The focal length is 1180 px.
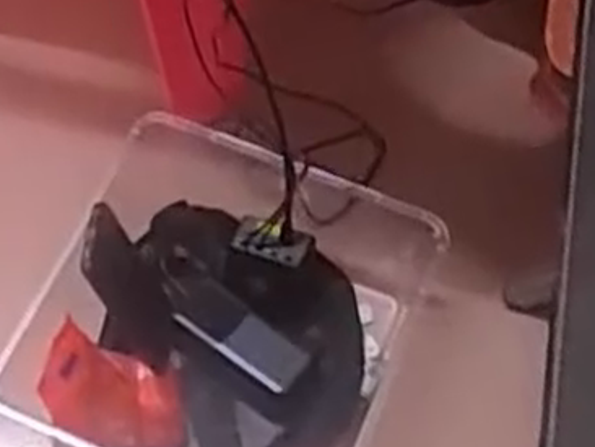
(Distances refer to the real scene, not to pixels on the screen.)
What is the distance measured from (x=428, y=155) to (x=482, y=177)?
0.063 m

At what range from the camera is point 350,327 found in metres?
1.094

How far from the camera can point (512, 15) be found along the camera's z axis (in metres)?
0.871

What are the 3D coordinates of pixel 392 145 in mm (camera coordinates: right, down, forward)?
(100, -82, 1237)

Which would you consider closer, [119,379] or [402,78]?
[119,379]

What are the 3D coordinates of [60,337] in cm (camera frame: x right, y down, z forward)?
(-20.7, 9.9, 104.3)

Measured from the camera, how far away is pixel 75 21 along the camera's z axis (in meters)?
1.474

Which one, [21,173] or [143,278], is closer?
[143,278]

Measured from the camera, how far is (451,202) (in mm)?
1272

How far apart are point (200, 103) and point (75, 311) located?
0.270 meters

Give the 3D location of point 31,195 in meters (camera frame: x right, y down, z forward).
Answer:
(-0.324, -0.034, 1.438)

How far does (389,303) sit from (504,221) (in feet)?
0.682

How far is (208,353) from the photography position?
1.096 meters

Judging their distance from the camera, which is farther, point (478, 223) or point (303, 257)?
point (478, 223)

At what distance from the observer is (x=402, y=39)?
44.56 inches

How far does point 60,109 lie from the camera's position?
1.300m

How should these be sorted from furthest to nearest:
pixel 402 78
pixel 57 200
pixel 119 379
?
pixel 57 200, pixel 402 78, pixel 119 379

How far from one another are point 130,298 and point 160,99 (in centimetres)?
22.5

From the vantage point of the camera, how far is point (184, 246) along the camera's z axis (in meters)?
1.147

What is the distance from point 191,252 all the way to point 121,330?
0.100 metres

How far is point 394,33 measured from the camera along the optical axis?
112.3cm

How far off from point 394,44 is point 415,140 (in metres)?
0.139

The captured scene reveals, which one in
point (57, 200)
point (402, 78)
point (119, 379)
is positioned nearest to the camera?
point (119, 379)
